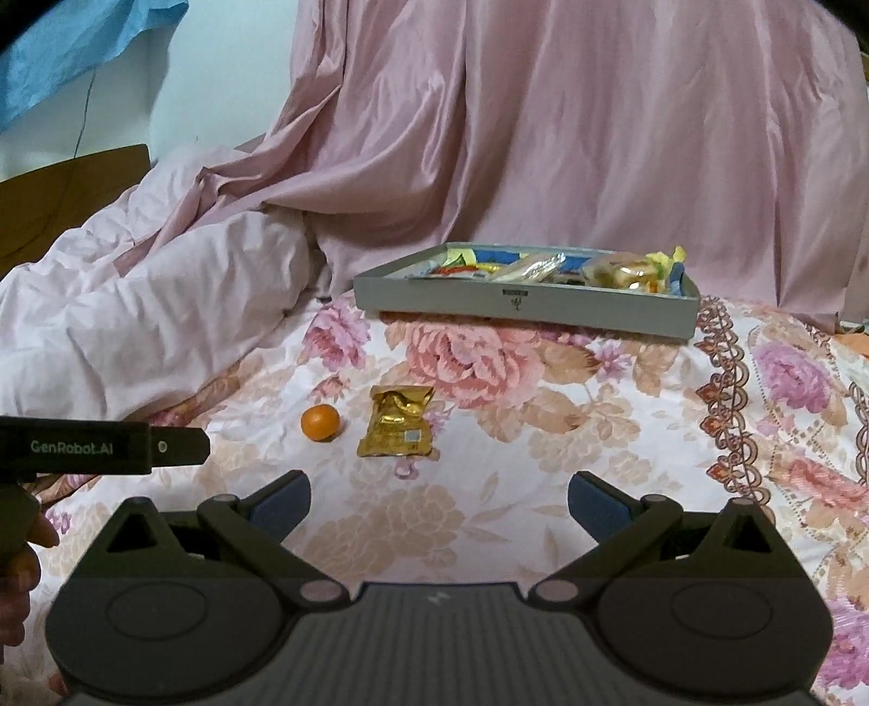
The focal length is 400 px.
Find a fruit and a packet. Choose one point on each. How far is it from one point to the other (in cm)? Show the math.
Fruit: pixel (321, 422), depth: about 33.4 cm
Packet: pixel (398, 421), depth: about 34.9 cm
Difference in the image plane: about 6.6 cm
Depth difference = 34.9 - 33.4 = 1.5 cm
Distance = sqrt(difference in the image plane^2 + depth difference^2) = sqrt(6.6^2 + 1.5^2) = 6.8 cm
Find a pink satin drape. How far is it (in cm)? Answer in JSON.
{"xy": [571, 125], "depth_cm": 53.8}
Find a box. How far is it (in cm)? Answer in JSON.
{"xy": [522, 307], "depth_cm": 34.9}
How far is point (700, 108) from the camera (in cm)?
40.8
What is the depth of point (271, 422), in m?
0.355
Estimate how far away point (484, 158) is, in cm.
56.3
